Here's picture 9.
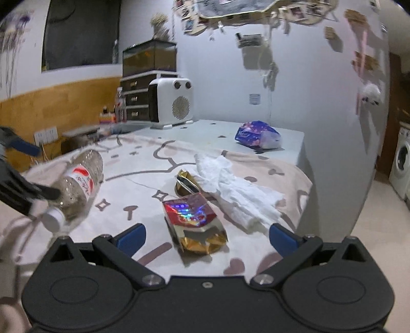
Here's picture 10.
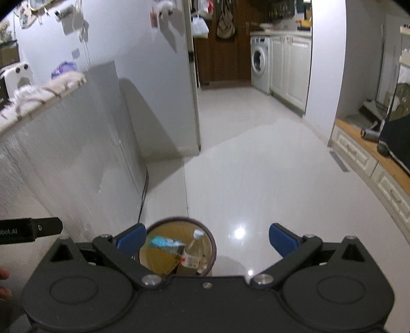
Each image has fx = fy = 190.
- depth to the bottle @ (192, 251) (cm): 58
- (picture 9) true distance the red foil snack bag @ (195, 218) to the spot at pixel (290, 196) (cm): 17
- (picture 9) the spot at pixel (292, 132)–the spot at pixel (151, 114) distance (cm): 64
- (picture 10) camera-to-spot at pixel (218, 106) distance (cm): 208
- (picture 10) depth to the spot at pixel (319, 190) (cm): 101
